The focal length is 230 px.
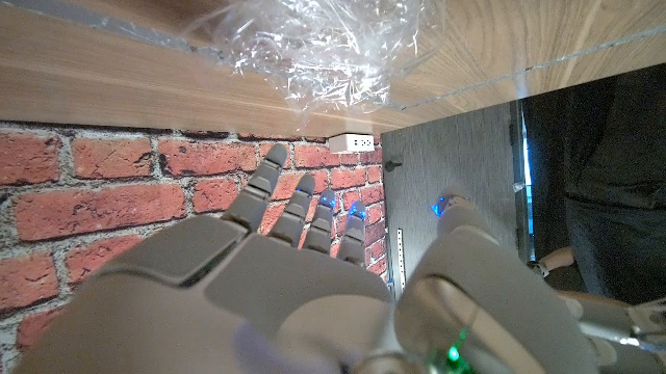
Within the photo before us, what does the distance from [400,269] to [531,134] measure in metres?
1.317

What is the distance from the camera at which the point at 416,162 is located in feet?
6.184

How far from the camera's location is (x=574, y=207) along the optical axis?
87.7 cm

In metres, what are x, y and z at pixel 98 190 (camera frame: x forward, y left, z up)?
(0.330, 0.340, 0.006)

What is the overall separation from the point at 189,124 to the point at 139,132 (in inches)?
2.89

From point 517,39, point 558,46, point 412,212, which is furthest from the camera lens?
point 412,212

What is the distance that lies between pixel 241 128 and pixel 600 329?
1.664 feet

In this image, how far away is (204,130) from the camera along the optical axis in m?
0.434

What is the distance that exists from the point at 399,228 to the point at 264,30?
200.4cm

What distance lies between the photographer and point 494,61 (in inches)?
11.42

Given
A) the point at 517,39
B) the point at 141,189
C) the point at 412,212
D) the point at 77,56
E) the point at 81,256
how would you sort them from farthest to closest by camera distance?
the point at 412,212, the point at 141,189, the point at 81,256, the point at 517,39, the point at 77,56

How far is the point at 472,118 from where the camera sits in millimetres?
1591

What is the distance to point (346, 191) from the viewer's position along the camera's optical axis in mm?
763

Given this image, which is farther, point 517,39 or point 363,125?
point 363,125

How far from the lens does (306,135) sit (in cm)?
61.8

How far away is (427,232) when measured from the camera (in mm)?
1875

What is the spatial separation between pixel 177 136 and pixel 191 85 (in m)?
0.203

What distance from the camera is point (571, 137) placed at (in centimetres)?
86.6

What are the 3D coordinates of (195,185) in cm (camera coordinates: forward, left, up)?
(42.5, 26.0, 1.6)

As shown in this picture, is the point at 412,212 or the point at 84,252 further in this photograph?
the point at 412,212

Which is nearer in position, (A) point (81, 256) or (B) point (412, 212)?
(A) point (81, 256)

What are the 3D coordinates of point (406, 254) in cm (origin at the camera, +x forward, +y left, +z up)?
(201.7, -60.4, -47.5)

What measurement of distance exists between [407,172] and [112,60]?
192.2 centimetres
